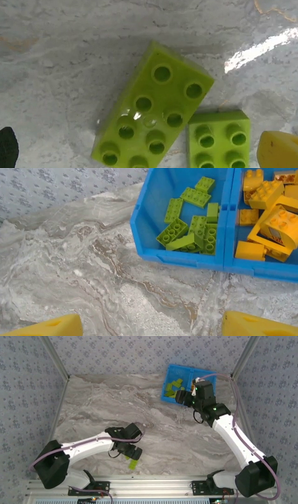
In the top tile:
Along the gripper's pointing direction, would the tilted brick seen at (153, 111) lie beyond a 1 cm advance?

yes

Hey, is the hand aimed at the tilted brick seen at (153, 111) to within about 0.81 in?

yes

